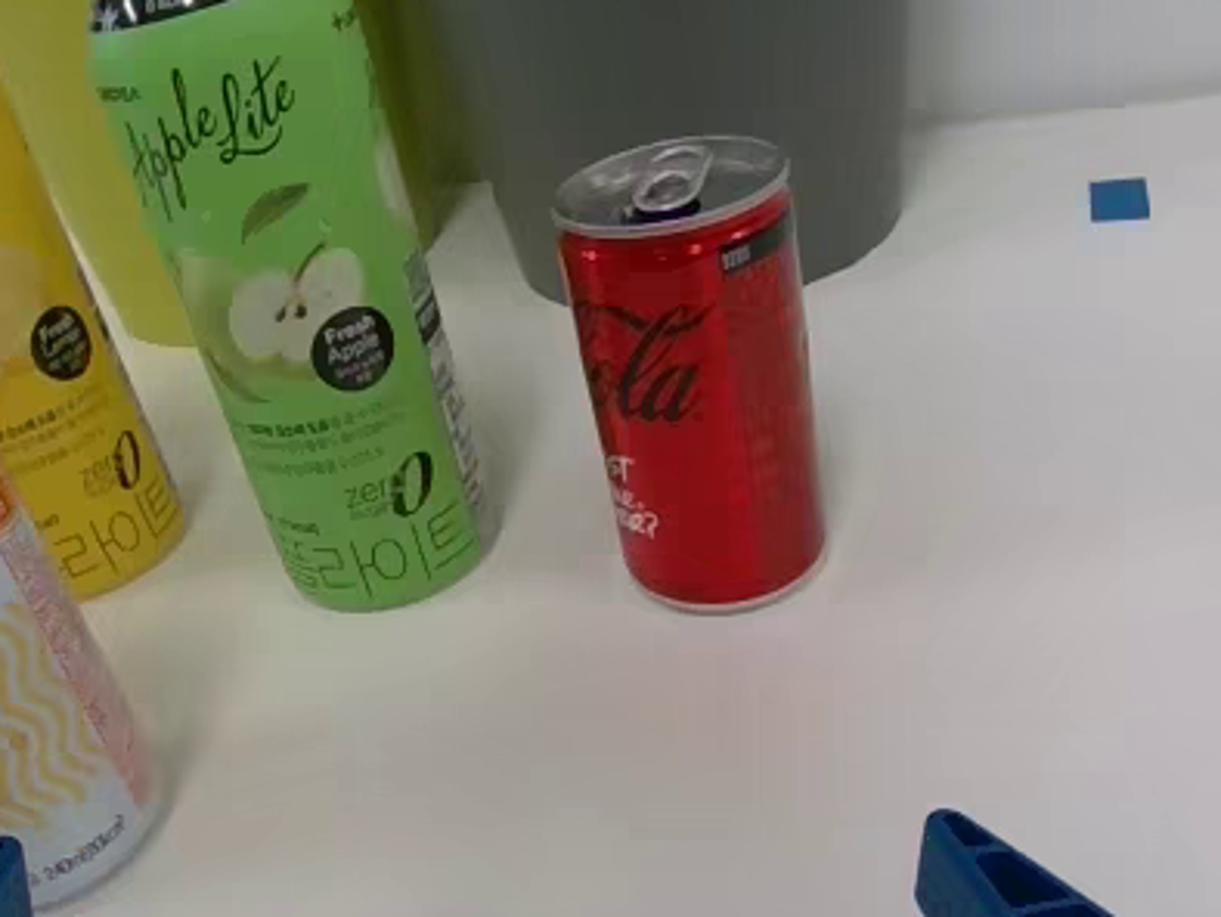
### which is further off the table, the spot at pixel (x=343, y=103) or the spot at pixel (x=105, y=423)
the spot at pixel (x=343, y=103)

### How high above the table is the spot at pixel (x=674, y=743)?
about 0 millimeters

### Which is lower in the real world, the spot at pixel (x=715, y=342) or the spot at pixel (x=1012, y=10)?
the spot at pixel (x=1012, y=10)

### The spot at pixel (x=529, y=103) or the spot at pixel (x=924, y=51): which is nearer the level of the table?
the spot at pixel (x=924, y=51)

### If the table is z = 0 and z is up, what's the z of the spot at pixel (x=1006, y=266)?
about 0 millimeters

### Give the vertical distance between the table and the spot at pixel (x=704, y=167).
about 103 millimeters

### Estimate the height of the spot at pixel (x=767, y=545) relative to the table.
about 18 millimeters

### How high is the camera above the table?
about 198 millimeters

